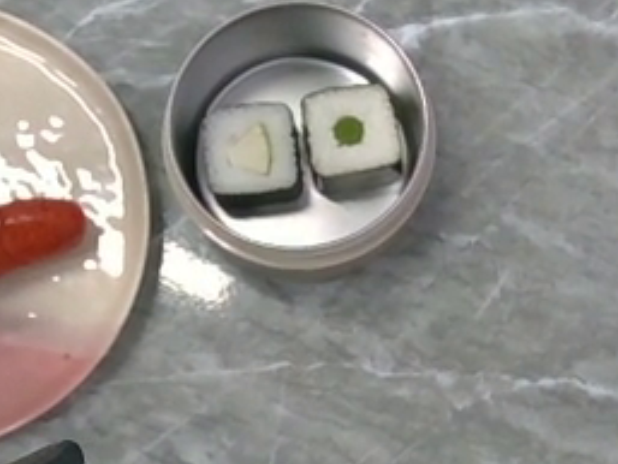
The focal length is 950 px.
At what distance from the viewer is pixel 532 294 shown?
0.438m

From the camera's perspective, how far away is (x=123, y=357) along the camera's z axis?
43.7cm

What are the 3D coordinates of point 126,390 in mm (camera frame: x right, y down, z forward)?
(-83, 73, 433)

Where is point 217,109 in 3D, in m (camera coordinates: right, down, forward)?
(-0.041, -0.055, 0.450)

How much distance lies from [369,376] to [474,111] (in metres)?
0.138

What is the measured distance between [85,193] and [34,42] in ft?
0.250

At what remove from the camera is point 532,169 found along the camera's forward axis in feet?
1.486

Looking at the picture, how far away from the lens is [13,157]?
454 mm

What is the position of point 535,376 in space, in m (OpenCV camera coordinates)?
(0.105, 0.067, 0.428)

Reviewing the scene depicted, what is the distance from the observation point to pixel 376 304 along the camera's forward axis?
0.439 meters

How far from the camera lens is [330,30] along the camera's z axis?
434 mm

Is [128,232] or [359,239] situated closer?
[359,239]

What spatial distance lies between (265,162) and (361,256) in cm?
6.3

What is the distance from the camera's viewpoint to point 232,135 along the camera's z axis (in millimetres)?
430

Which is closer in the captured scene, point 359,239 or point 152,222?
point 359,239

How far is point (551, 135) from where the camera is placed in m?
0.457

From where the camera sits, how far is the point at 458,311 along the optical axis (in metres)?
0.437

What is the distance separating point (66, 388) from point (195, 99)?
0.140 meters

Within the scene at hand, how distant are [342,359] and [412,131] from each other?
0.108 m

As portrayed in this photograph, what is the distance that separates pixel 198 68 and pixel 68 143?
0.250 feet

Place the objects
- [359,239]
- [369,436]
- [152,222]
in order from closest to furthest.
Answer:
1. [359,239]
2. [369,436]
3. [152,222]

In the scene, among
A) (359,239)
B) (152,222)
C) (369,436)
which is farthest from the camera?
(152,222)
